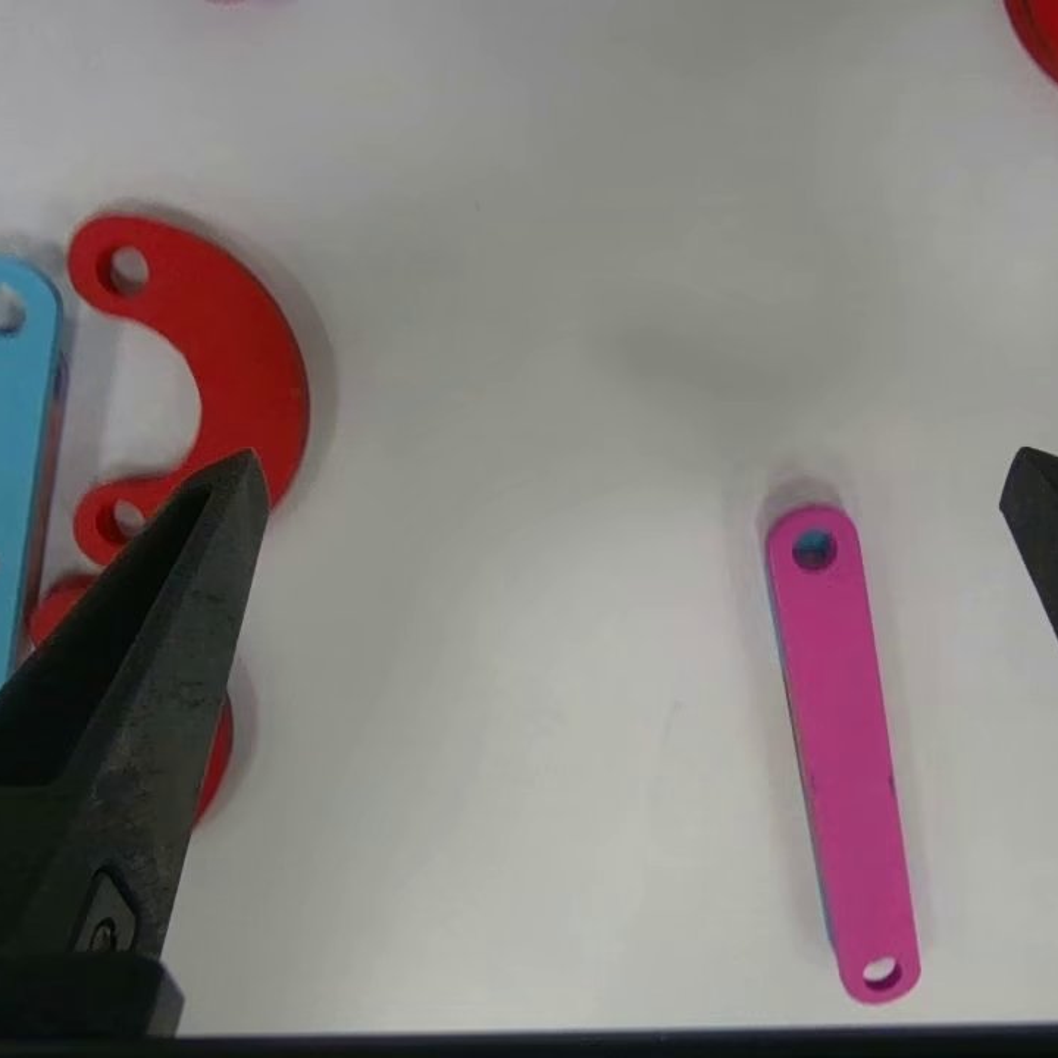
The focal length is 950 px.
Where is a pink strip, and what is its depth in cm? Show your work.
Location: (811, 548)
Edge pixels: (800, 761), (888, 747)
Span in the image = sqrt((888 - 800)^2 + (761 - 747)^2) = 89 px
Physical span: about 2.1 cm
Distance = focal length * physical span / span in the image = 950 * 2.1 / 89 = 22.4 cm
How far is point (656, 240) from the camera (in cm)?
19.4
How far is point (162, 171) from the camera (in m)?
0.18
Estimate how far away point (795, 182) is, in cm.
19.3
